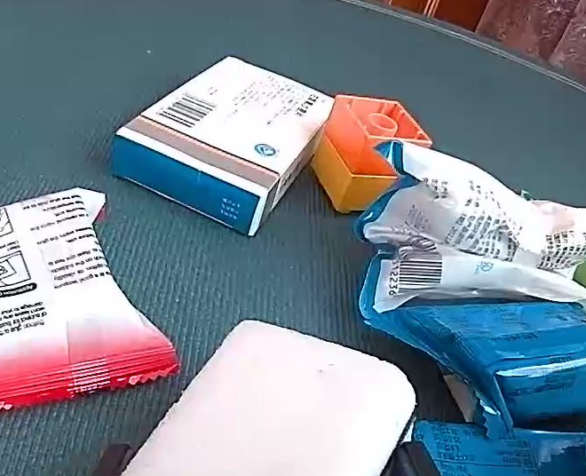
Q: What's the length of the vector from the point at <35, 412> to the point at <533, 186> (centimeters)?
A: 30.0
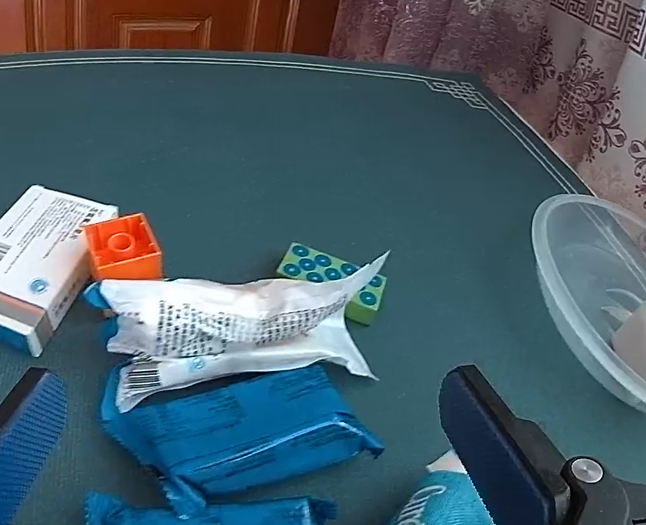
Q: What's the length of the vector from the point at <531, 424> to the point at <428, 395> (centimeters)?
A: 15.9
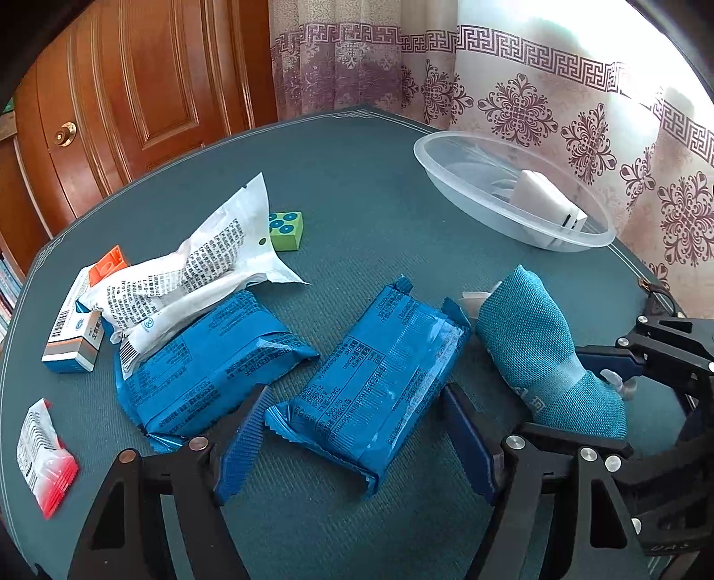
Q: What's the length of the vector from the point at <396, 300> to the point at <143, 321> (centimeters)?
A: 13.0
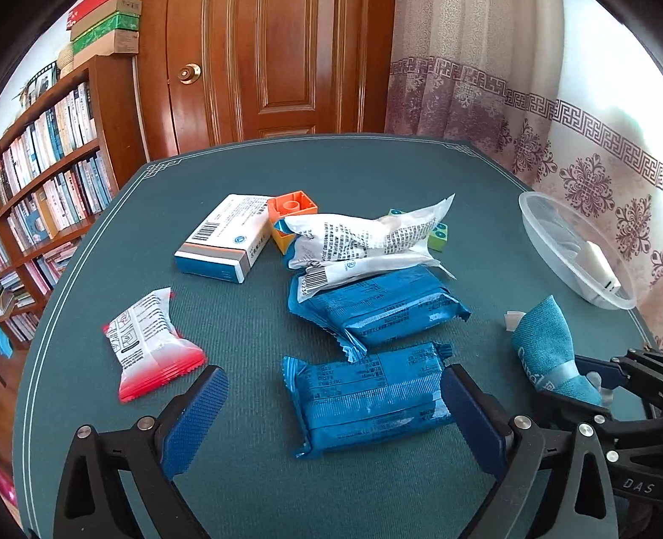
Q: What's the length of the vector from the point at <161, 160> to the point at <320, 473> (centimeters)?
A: 58.7
